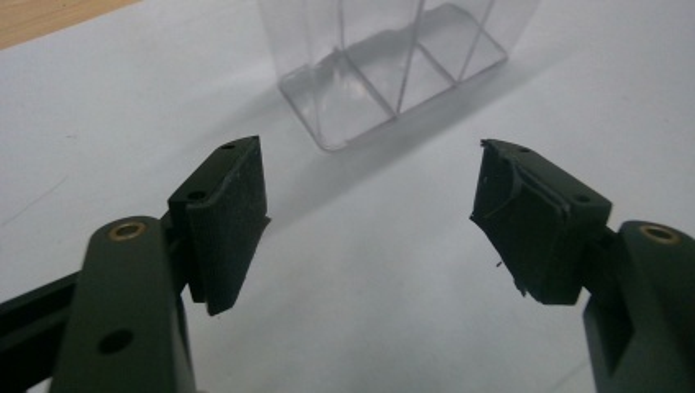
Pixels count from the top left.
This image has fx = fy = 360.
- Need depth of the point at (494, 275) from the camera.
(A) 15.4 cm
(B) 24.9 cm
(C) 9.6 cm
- (A)
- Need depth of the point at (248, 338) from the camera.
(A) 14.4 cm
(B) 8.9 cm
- (A)
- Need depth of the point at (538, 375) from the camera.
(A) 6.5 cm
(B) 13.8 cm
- (B)
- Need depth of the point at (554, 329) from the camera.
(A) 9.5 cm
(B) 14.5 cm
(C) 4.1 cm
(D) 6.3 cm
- (B)
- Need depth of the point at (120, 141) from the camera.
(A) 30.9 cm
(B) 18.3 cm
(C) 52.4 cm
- (B)
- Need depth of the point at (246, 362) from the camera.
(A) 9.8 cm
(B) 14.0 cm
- (B)
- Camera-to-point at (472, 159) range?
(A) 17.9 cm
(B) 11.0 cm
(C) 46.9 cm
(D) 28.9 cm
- (A)
